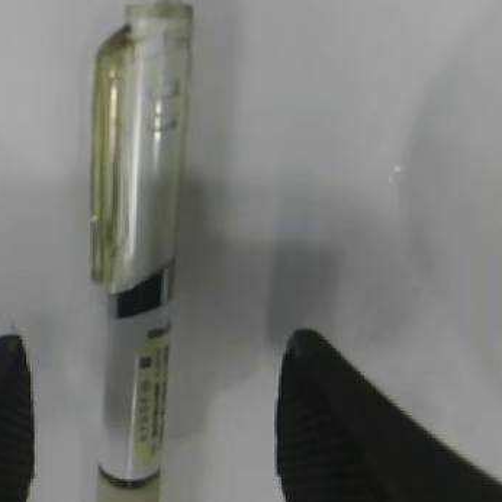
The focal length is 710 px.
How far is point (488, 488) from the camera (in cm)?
7.4
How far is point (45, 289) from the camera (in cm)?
13.0
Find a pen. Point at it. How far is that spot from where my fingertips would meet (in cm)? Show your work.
Where the fingertips would meet: at (152, 354), depth ≈ 12.1 cm
Pen: at (142, 64), depth ≈ 11.5 cm
Forward = object depth - fingertip depth = 11.5 - 12.1 = -0.6 cm
Right of the fingertips ≈ -0.1 cm
Down from the fingertips ≈ -4.8 cm
Straight-line distance = √(forward² + right² + down²) = √((-0.6)² + (-0.1)² + (-4.8)²) = 4.8 cm
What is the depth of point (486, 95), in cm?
12.3
